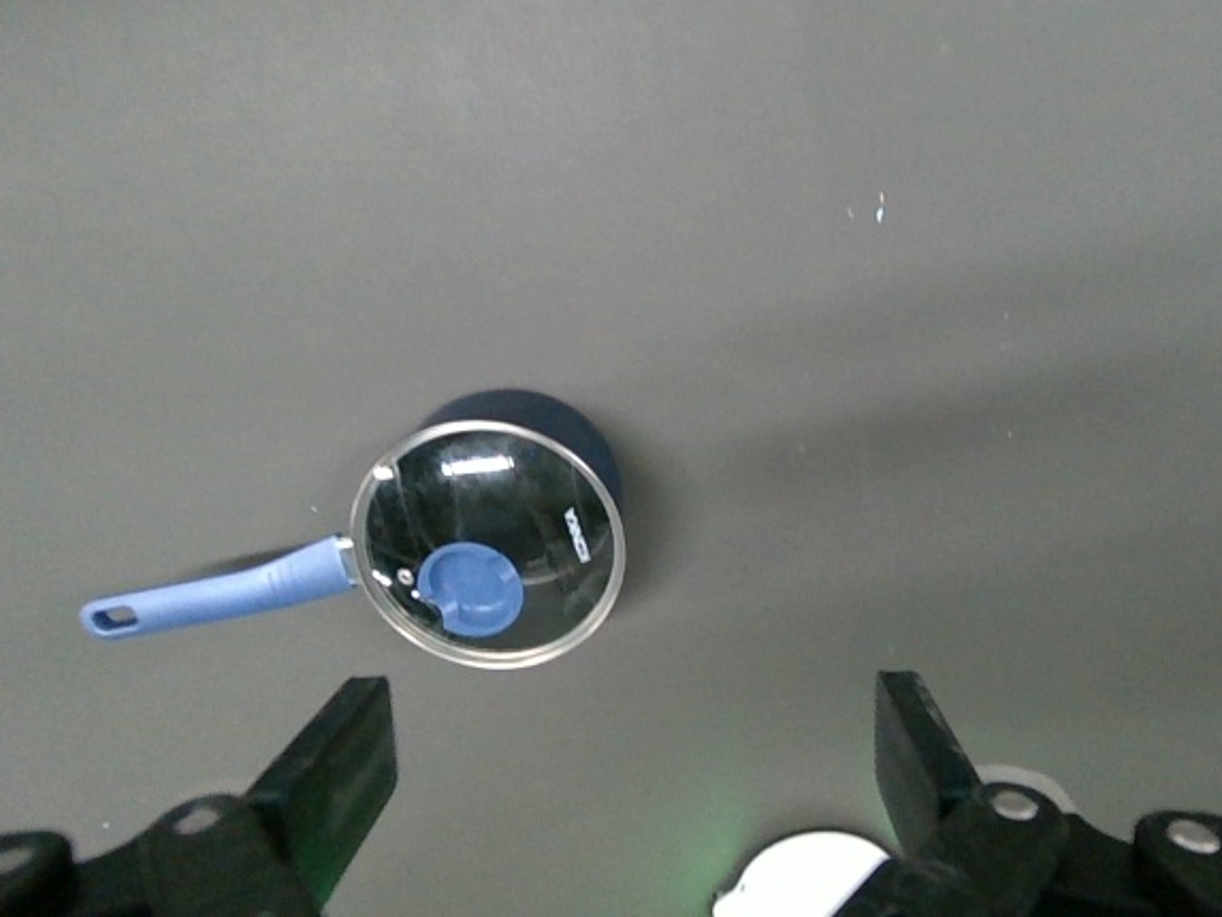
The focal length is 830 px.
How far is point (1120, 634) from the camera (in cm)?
63.3
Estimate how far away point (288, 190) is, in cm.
52.5
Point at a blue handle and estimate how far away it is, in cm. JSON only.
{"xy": [310, 574], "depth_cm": 55.3}
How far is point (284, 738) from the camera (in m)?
0.659
